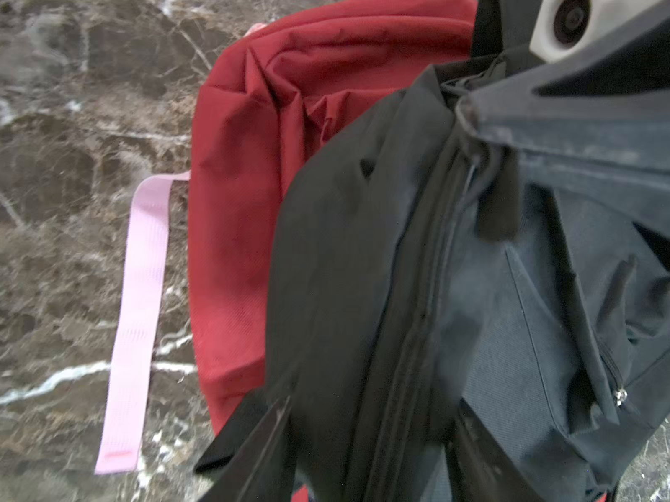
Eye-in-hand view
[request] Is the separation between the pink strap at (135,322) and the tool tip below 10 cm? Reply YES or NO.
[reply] NO
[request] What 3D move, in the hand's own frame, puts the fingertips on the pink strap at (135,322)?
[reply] 18.7 cm left; 6.1 cm down; 11.3 cm forward
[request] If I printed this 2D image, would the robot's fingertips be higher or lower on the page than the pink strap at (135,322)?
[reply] lower
